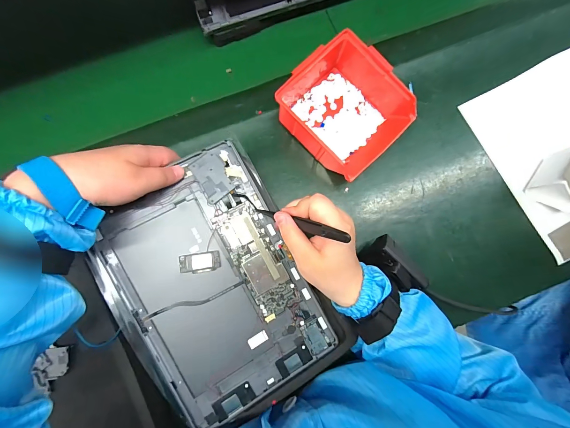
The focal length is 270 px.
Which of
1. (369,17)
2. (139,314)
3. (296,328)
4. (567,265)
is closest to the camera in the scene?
(139,314)

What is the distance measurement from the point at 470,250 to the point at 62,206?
0.45 metres

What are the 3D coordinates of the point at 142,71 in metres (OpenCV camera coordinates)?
(-0.218, -0.218, 0.417)

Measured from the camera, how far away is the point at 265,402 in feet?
0.92

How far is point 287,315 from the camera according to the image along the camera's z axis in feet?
0.97

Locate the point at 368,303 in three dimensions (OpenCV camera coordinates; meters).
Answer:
(0.081, 0.086, 0.263)

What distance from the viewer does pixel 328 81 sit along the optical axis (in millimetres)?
373

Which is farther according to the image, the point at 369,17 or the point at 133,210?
the point at 369,17

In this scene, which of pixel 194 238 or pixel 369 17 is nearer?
pixel 194 238

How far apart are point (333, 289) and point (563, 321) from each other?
491 millimetres

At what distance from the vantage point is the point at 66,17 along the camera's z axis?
543 millimetres

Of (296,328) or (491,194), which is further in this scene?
(491,194)

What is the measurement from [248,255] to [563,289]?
22.04 inches

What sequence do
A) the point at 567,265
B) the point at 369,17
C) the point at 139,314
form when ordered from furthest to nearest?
the point at 369,17, the point at 567,265, the point at 139,314

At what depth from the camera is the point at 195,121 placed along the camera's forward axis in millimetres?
372

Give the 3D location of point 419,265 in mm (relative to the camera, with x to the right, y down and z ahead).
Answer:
(174, 67, 353)

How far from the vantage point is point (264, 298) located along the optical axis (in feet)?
0.96

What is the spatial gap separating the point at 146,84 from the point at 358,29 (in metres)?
0.36

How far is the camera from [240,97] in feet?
1.24

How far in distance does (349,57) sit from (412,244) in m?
0.26

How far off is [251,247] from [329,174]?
15.0 centimetres

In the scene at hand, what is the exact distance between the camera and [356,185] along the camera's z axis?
0.36 m

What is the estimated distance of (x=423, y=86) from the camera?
37.4 centimetres
